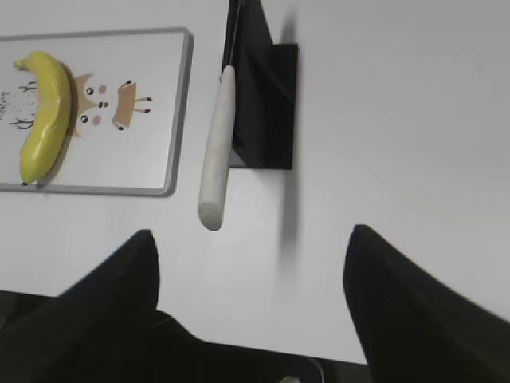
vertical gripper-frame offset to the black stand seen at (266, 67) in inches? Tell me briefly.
Jog 0.5 in up.
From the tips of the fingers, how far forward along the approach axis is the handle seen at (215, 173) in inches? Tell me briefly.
About 6.3 in.
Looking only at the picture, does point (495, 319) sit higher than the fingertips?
No.
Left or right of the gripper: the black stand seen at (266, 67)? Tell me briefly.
I'm going with right.
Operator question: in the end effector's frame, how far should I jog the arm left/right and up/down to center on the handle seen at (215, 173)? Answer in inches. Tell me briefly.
Shift 0.9 in to the left and 1.6 in down.
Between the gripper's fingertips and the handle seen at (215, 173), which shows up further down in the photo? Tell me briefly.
In the photo, the gripper's fingertips appear further down.
